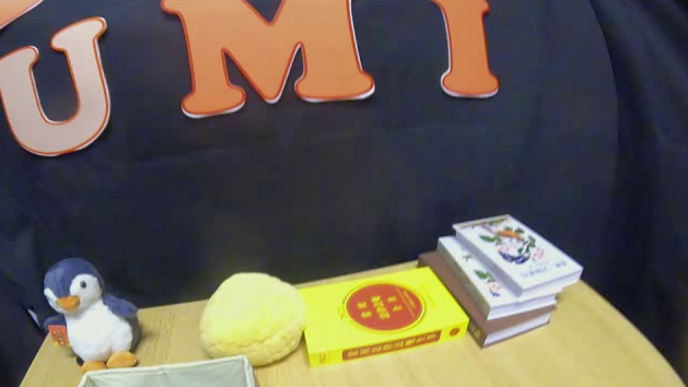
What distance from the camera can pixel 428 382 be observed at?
440 mm

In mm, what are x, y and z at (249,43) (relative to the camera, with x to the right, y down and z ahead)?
(-149, -319, 584)

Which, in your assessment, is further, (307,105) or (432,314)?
(307,105)

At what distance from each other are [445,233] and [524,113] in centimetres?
39.7

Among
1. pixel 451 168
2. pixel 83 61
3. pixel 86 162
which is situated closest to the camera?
pixel 83 61

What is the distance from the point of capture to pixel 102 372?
0.262 metres

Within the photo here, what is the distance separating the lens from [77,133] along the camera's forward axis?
1.870ft

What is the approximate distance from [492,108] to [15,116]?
104.9 centimetres

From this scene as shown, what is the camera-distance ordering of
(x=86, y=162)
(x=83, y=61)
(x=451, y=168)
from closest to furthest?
1. (x=83, y=61)
2. (x=86, y=162)
3. (x=451, y=168)

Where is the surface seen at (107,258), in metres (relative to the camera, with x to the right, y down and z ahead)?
(-0.528, 0.153, 0.669)

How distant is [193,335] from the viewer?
0.542 metres

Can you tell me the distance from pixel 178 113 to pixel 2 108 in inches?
17.44

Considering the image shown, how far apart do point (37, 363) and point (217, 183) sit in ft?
1.824

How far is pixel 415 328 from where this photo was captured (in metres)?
0.511

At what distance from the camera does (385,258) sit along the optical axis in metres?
0.802

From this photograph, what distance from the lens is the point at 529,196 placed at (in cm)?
85.4

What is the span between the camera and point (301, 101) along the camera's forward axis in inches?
25.80

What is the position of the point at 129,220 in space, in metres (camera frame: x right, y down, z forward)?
(-0.444, 0.051, 0.653)

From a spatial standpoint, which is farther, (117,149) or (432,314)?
(117,149)

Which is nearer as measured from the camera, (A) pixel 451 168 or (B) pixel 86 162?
(B) pixel 86 162

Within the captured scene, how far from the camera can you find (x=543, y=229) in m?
0.889

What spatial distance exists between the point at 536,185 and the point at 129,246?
100.0 cm

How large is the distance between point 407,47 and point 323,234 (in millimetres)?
483
